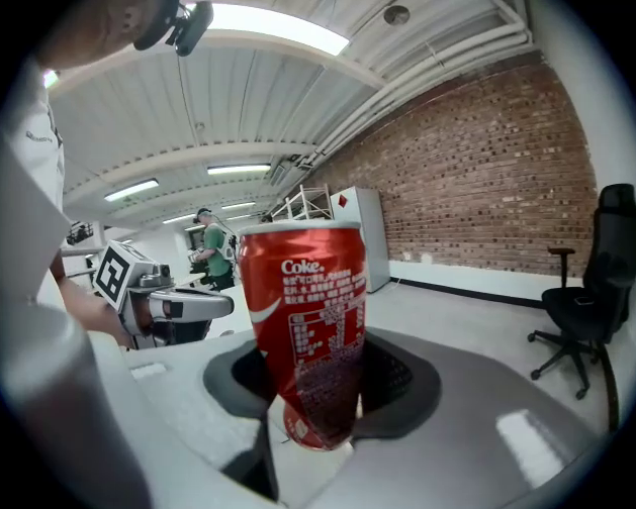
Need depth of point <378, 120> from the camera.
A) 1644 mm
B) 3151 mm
A)
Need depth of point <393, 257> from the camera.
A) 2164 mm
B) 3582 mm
A)
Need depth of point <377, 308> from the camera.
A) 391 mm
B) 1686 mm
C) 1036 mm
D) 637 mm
B)
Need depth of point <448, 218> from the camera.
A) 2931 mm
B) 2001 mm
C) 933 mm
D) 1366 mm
D)
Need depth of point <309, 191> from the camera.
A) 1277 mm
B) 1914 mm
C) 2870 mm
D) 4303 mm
C)
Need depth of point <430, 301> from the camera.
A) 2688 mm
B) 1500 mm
B)
